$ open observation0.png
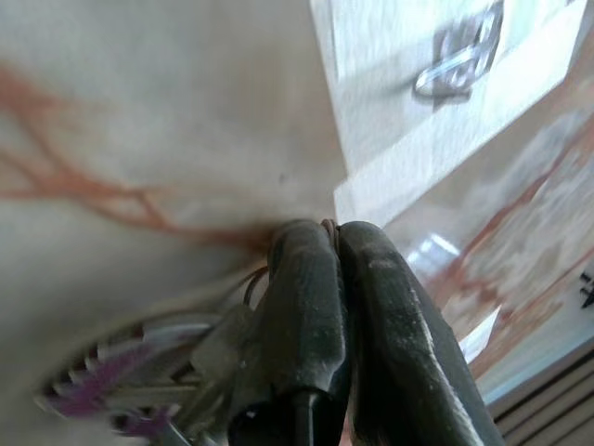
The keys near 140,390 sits 10.6 centimetres from the camera.
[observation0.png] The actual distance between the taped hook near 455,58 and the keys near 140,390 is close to 12.9 centimetres.
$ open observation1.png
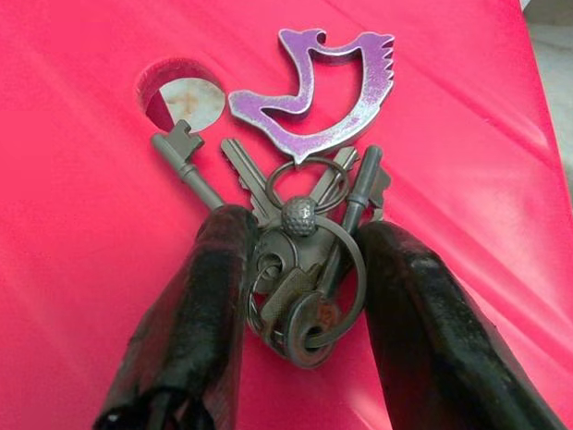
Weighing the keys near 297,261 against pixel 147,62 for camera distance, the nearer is the keys near 297,261.
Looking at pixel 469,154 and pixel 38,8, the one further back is pixel 38,8.
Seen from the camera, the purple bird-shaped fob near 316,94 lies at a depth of 13.1 centimetres.
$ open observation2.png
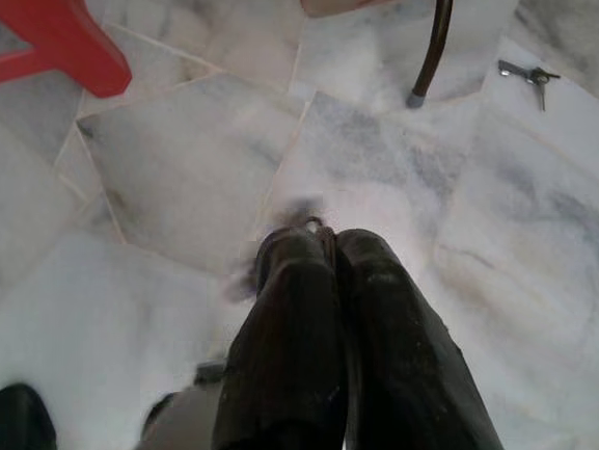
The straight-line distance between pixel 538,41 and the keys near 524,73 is 6.7 centimetres.
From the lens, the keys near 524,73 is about 70.4 centimetres away.
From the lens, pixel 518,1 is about 71.7 centimetres away.
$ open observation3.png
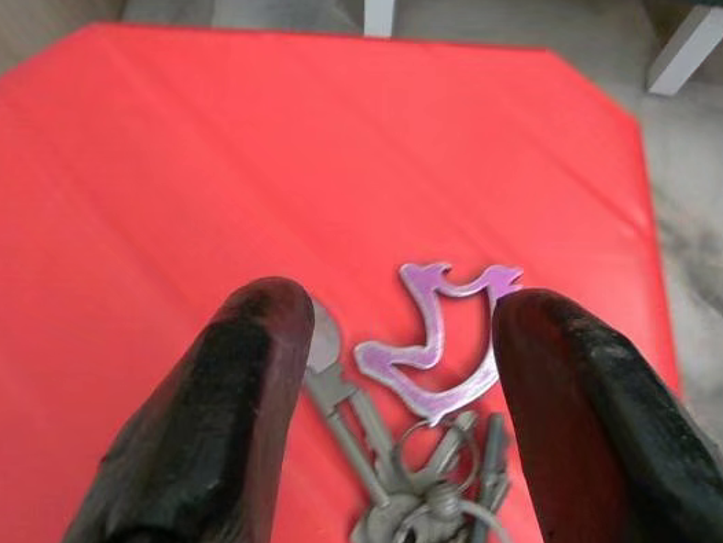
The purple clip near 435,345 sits 17.2 centimetres from the camera.
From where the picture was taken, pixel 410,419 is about 16.4 centimetres away.
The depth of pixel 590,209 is 19.3 centimetres.
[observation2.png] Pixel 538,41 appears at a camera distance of 71.3 centimetres.
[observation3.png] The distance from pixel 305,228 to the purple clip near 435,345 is 5.8 centimetres.
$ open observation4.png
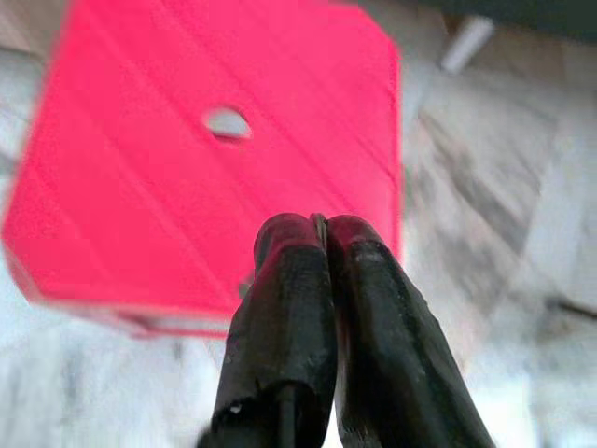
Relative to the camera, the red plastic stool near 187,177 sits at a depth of 25.0 centimetres.
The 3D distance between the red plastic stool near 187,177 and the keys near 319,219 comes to 17.8 centimetres.
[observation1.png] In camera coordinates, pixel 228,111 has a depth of 13.1 centimetres.
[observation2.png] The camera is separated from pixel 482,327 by 67.3 centimetres.
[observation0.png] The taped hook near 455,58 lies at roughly 10.4 centimetres from the camera.
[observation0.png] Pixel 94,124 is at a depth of 6.8 centimetres.
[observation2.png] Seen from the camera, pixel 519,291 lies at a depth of 68.0 centimetres.
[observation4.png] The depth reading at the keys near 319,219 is 9.3 centimetres.
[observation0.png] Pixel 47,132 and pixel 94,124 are 0.7 centimetres apart.
